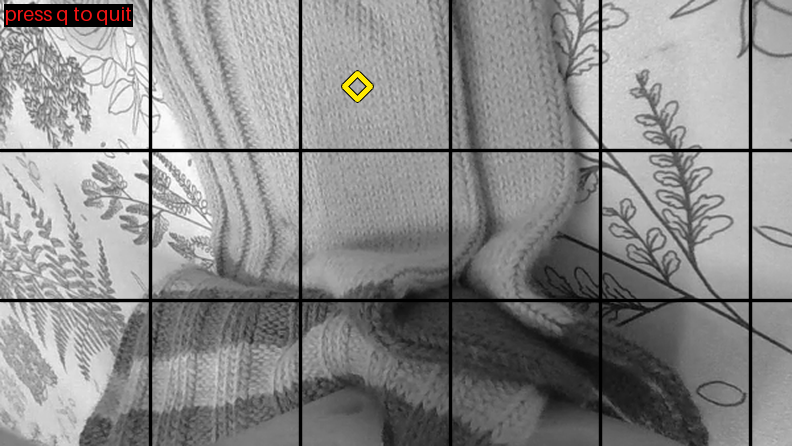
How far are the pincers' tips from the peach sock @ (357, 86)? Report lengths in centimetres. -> 5.7 centimeters
